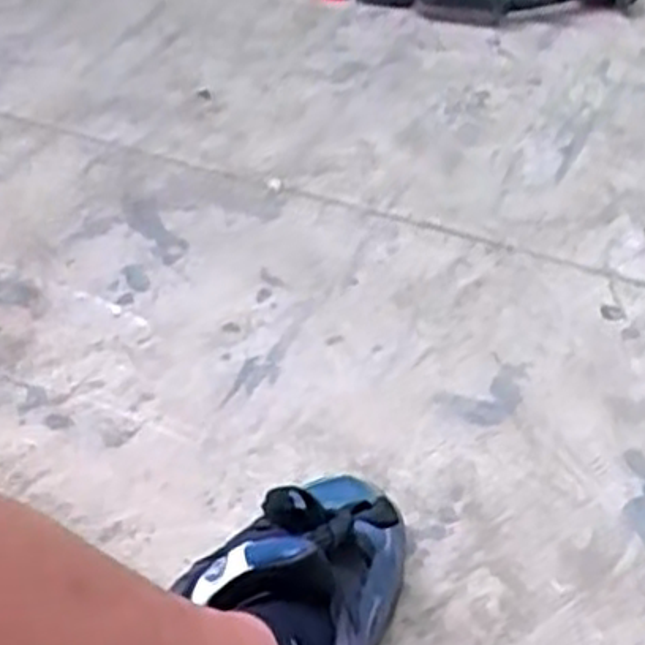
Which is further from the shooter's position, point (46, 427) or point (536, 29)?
point (536, 29)

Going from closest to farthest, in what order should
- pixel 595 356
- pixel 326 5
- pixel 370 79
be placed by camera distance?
pixel 595 356, pixel 370 79, pixel 326 5

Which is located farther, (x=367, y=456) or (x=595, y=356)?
(x=595, y=356)

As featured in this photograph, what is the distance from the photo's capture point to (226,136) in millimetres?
1106

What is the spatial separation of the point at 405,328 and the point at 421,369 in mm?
45

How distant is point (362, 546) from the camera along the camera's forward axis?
59.6cm

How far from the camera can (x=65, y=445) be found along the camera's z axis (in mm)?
731

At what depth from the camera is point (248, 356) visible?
0.826m

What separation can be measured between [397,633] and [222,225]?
44.4cm

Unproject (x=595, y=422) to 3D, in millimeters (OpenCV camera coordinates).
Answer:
(205, 76, 800)

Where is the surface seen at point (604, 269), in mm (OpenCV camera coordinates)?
(251, -46, 959)

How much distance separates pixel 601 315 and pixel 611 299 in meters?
0.022

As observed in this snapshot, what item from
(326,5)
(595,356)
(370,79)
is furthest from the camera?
(326,5)

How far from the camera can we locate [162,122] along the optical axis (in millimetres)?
1102

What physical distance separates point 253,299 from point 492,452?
242 millimetres

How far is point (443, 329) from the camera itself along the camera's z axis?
0.878 meters

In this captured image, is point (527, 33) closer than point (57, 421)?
No

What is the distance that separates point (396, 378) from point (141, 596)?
48.6 cm

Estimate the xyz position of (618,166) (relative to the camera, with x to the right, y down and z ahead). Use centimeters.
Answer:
(30.4, -15.8, 111.3)

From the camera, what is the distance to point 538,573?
2.272 feet

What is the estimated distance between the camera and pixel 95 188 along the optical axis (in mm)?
990

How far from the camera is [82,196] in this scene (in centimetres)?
97.9

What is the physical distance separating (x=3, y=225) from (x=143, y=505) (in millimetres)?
362
